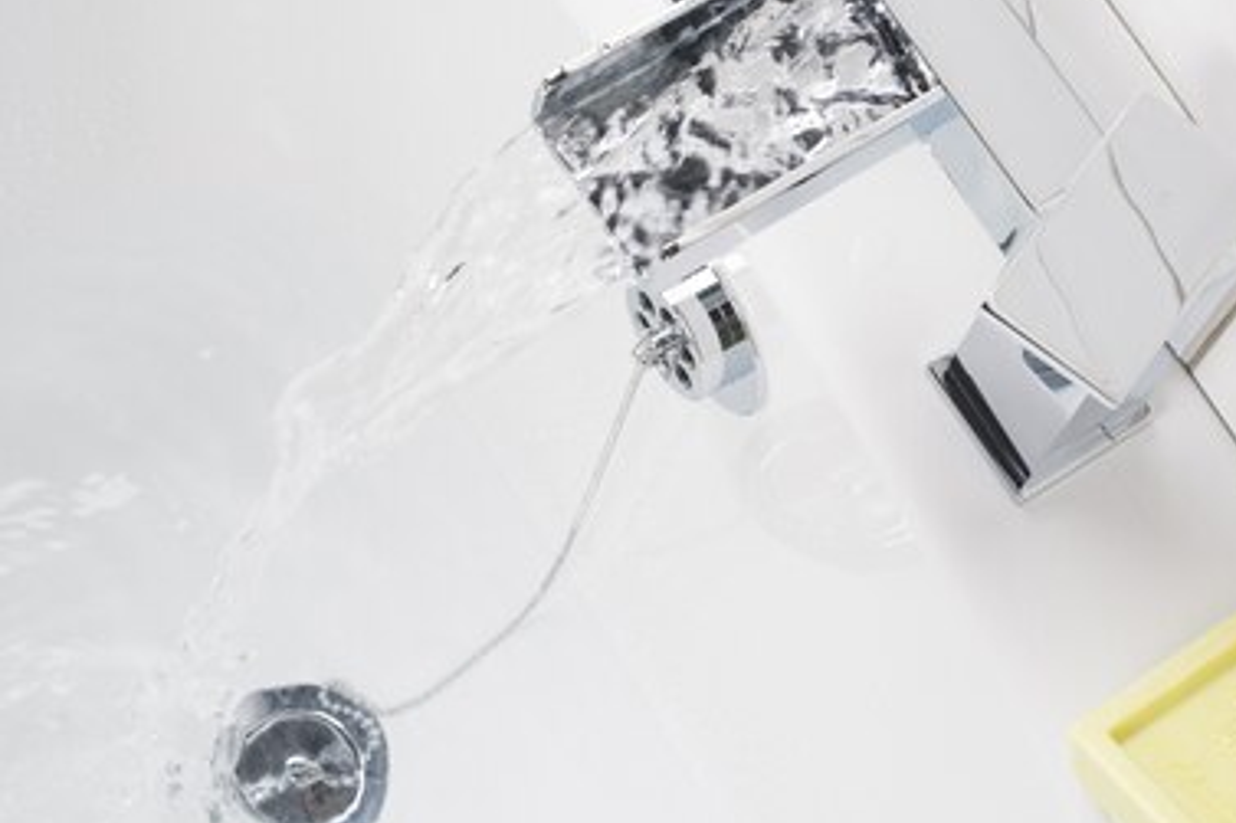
**Question:** What's the depth of the running water stream in this frame? Report lengths in metres. Round it.
**Answer:** 1.4 m

**Question:** The sink drain near x=306, y=768 farther than the faucet lever handle near x=1106, y=296 by? Report lengths in metres. Round it.
**Answer:** 0.2 m

**Question:** From the sink drain near x=306, y=768, how far is the chrome faucet near x=850, y=57? Report lengths in metres. Round it.
**Answer:** 0.3 m

